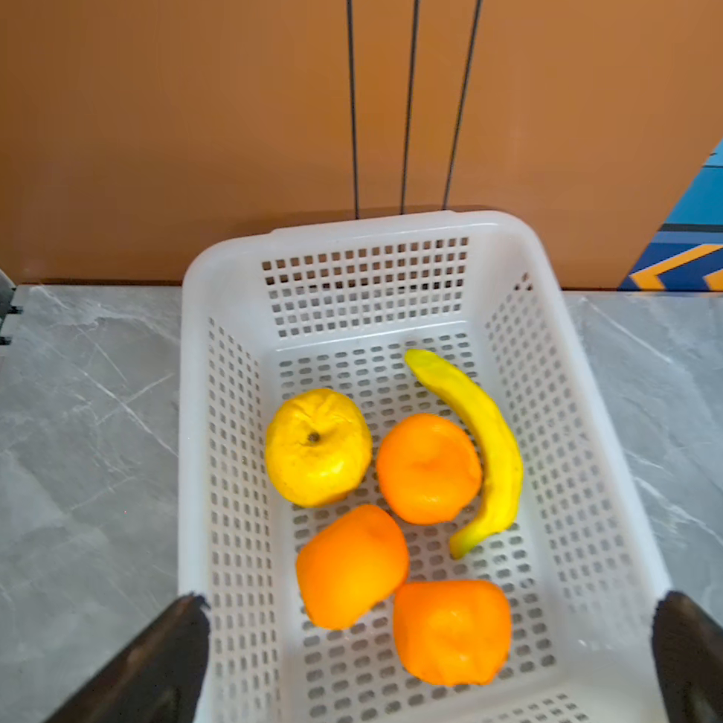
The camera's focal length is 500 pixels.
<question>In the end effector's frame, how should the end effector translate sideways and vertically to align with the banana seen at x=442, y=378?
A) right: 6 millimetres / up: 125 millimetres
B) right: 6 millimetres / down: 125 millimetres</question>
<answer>B</answer>
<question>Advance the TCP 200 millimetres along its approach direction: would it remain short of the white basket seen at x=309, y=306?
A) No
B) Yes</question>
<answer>B</answer>
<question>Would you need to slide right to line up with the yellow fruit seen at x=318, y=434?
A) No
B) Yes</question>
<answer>A</answer>
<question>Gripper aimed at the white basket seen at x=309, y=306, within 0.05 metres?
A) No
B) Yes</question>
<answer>A</answer>
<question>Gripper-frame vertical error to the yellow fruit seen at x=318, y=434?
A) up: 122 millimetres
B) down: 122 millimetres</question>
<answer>B</answer>
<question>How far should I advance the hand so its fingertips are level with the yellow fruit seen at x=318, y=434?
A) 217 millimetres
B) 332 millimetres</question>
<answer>A</answer>
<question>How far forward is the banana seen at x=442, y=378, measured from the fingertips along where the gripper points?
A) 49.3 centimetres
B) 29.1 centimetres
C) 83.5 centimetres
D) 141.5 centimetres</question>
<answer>B</answer>
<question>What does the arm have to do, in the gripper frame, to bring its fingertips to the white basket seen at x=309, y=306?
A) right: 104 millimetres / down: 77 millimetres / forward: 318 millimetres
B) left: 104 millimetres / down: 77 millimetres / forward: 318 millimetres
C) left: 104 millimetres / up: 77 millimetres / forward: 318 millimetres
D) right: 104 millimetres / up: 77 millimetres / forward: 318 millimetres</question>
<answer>B</answer>
